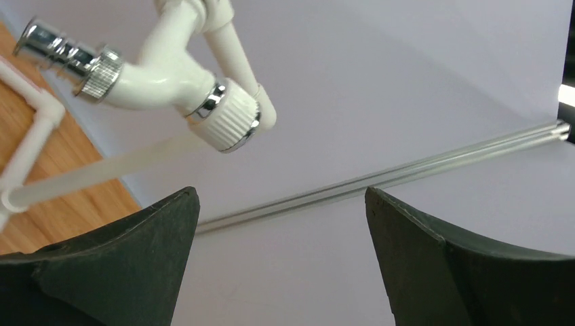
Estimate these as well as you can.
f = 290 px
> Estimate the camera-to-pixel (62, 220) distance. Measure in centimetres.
around 46.9 cm
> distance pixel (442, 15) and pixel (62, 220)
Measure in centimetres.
around 73.4 cm
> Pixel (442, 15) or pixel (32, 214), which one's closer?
pixel (32, 214)
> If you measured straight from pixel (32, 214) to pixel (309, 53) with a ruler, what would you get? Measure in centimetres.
around 51.6 cm
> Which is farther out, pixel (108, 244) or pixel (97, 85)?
pixel (97, 85)
